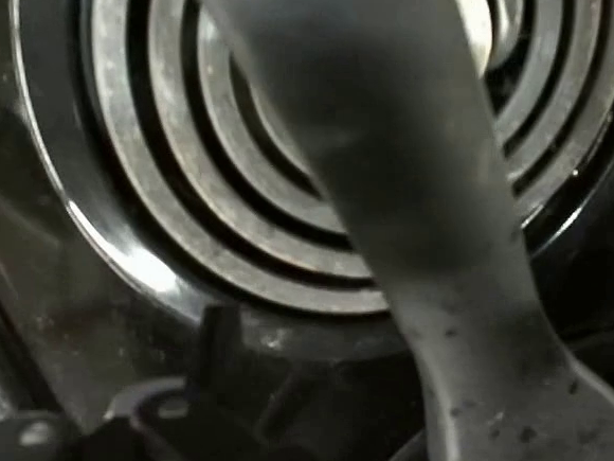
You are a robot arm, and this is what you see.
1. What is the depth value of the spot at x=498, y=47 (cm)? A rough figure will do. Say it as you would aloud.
twenty-one centimetres
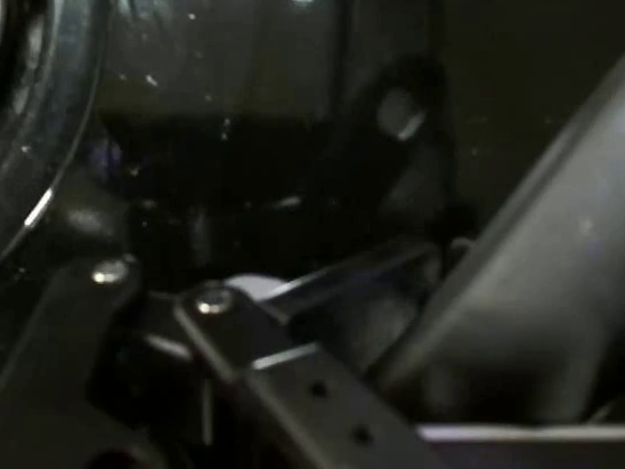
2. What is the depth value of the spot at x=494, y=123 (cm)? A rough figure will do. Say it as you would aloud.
twenty-one centimetres
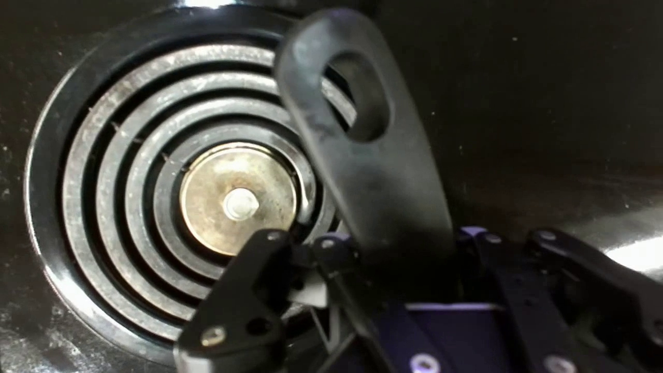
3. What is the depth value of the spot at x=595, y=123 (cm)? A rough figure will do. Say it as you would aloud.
twenty-four centimetres
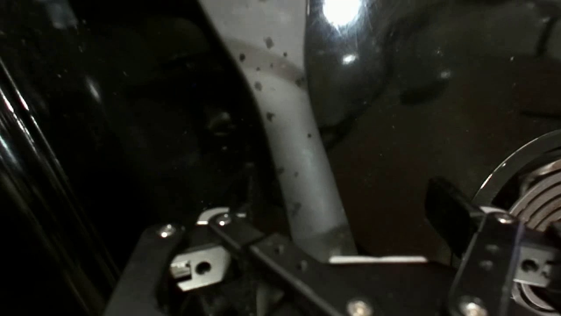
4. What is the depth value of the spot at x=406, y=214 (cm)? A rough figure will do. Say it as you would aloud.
twenty-eight centimetres
